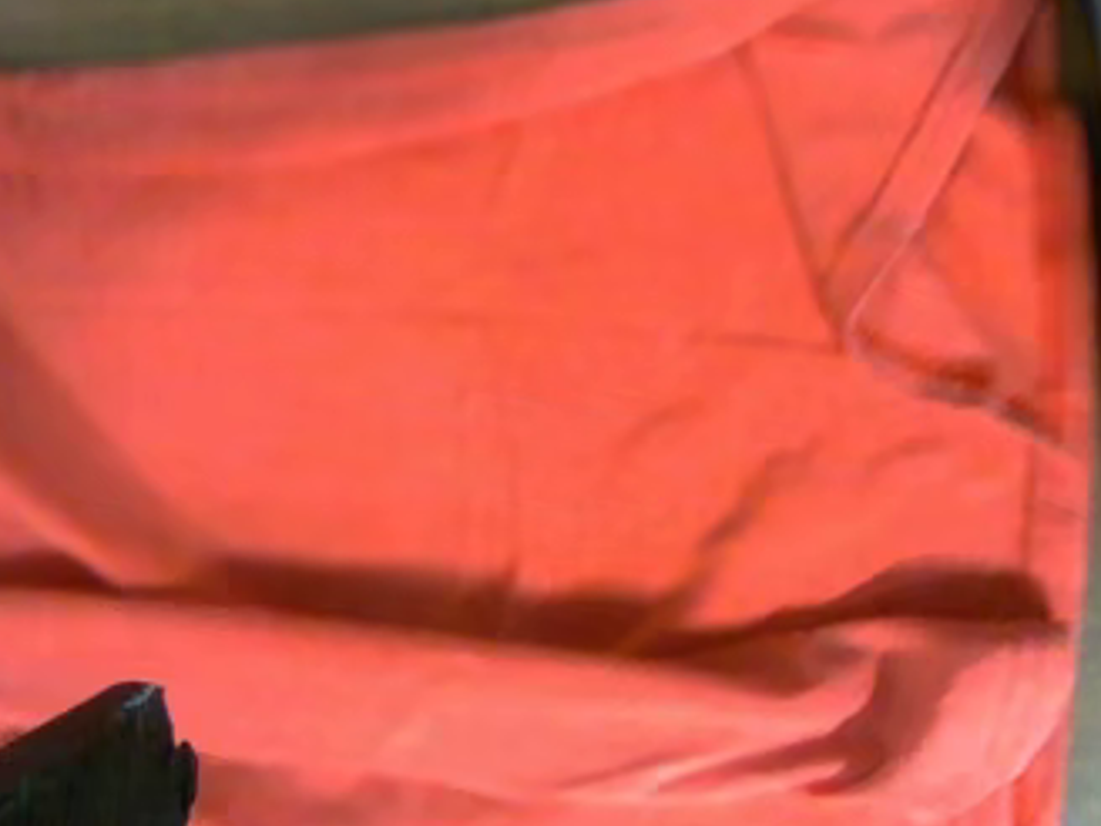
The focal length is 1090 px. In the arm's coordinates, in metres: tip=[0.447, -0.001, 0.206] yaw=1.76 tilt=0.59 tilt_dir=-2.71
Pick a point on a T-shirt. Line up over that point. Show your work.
T-shirt: pixel (438, 387)
Where the gripper would land: (770, 579)
Gap right in the picture: about -0.099 m
Gap up in the picture: about 0.054 m
Picture right, in the arm's axes = (cos(yaw), sin(yaw)) = (cos(1.76), sin(1.76)) = (-0.188, 0.982)
Picture up, in the arm's axes = (-sin(yaw), cos(yaw)) = (-0.982, -0.188)
Move = gap right * picture right + gap up * picture up = -0.099 * (-0.188, 0.982) + 0.054 * (-0.982, -0.188) = (-0.034, -0.107) m
Goal = tip + move = (0.447, -0.001) + (-0.034, -0.107) = (0.413, -0.108) m
Distance to move = sqrt((-0.034)^2 + (-0.107)^2) = 0.112 m
Lined up before the move (within 0.02 m)? 0.112 >= 0.02, so no
